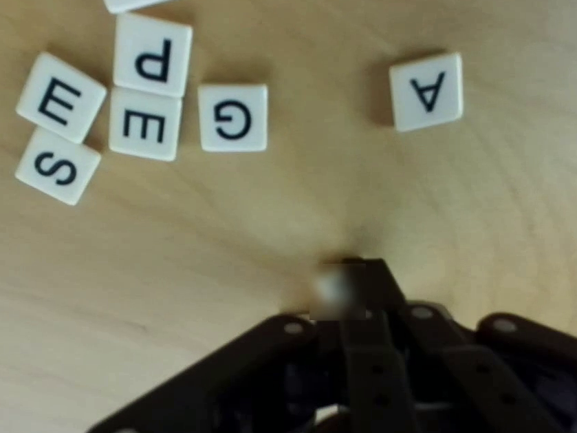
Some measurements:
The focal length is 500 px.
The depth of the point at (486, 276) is 180 mm.
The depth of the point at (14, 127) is 142 mm.
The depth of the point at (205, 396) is 95 mm.
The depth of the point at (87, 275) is 168 mm.
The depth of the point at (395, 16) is 135 mm.
